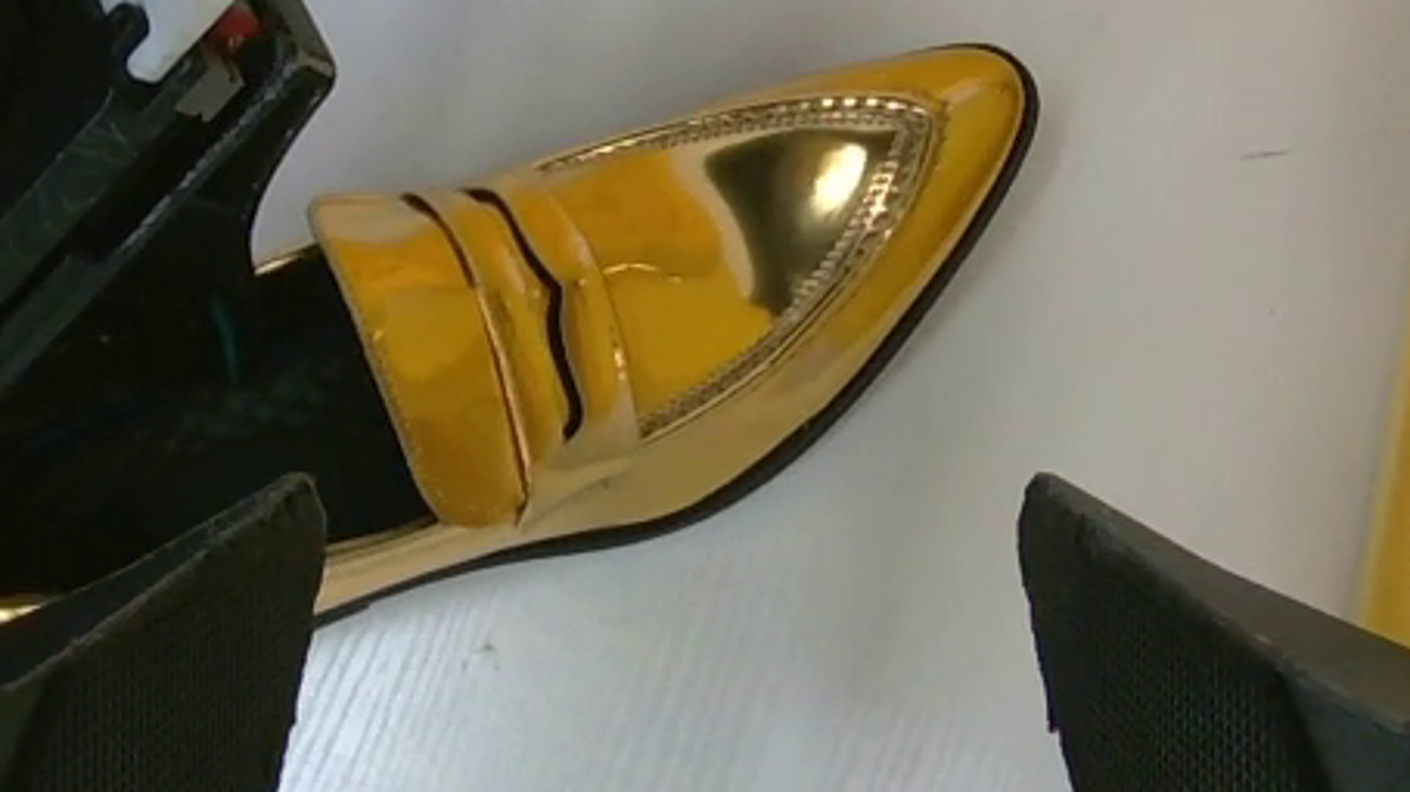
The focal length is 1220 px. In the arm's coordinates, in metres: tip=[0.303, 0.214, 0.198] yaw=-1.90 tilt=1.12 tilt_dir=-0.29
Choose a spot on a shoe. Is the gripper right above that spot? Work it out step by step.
Shoe: pixel (659, 287)
Spot straight below the gripper: (720, 586)
Gap right in the image ≈ -0.011 m
Gap up in the image ≈ 0.065 m
Image right, in the arm's axes = (cos(yaw), sin(yaw)) = (cos(-1.90), sin(-1.90)) = (-0.323, -0.946)
Image up, in the arm's axes = (-sin(yaw), cos(yaw)) = (0.946, -0.323)
Move = gap right × image right + gap up × image up = -0.011 × (-0.323, -0.946) + 0.065 × (0.946, -0.323) = (0.065, -0.011) m
Target = tip + move = (0.303, 0.214) + (0.065, -0.011) = (0.368, 0.203) m
Length of the move = √(0.065² + (-0.011)²) = 0.066 m
Lined up (within 0.02 m)? 0.066 ≥ 0.02, so no
